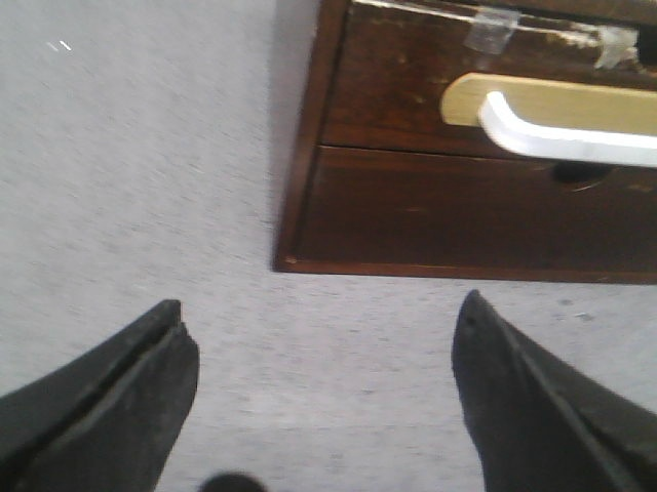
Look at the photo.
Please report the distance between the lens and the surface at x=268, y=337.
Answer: 30.9cm
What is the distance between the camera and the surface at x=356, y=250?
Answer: 33.3cm
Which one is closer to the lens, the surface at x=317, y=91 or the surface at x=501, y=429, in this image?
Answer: the surface at x=501, y=429
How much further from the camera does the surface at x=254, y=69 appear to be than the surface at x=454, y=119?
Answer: 25.1cm
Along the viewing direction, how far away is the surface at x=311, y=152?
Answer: 26.8cm
